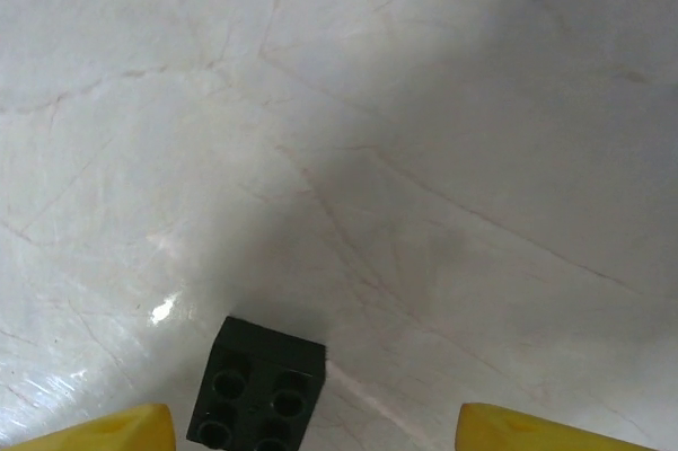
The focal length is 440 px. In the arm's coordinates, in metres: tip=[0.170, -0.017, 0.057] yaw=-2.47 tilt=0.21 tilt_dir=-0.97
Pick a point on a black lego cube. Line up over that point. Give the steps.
Black lego cube: at (263, 380)
Where the gripper would land: (311, 366)
Offset right in the picture ≈ -0.012 m
Offset up in the picture ≈ -0.003 m
Picture right, in the arm's axes = (cos(yaw), sin(yaw)) = (cos(-2.47), sin(-2.47)) = (-0.783, -0.622)
Picture up, in the arm's axes = (-sin(yaw), cos(yaw)) = (0.622, -0.783)
Move = offset right * picture right + offset up * picture up = -0.012 * (-0.783, -0.622) + (-0.003) * (0.622, -0.783) = (0.008, 0.010) m
Goal = tip + move = (0.170, -0.017) + (0.008, 0.010) = (0.178, -0.007) m
Distance to move = sqrt(0.008^2 + 0.010^2) = 0.013 m
Already lined up (within 0.02 m)? 0.013 < 0.02, so yes
